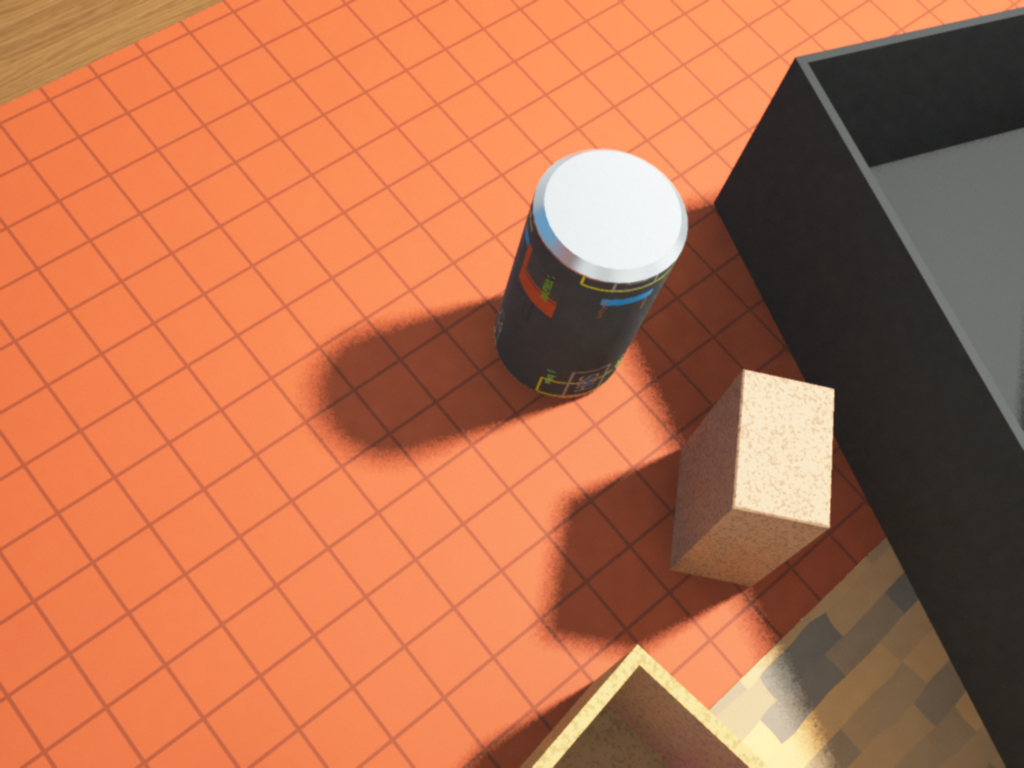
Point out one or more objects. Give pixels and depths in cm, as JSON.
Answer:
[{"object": "can", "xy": [587, 270], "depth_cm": 45.7}]

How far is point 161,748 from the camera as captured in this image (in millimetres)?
469

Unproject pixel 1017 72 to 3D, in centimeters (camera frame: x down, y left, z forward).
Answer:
(-16.8, -27.3, 61.4)

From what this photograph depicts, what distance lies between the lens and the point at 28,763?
1.505ft

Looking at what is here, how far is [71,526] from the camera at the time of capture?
50.1cm

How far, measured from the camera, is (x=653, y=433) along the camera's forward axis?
56.5 centimetres

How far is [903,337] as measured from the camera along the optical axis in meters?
0.504

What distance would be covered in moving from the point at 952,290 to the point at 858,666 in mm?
223

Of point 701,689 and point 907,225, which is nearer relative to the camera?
point 701,689

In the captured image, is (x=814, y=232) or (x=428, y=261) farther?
(x=428, y=261)

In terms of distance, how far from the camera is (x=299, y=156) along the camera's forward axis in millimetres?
601

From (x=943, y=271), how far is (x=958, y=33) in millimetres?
136

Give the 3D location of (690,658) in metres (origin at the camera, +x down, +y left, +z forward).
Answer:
(0.126, -0.082, 0.520)

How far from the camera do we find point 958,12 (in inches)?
28.54

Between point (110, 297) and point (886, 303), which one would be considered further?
point (110, 297)

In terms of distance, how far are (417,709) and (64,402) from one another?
215 mm

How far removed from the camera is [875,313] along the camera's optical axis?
1.700 ft

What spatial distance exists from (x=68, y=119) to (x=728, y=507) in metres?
0.391
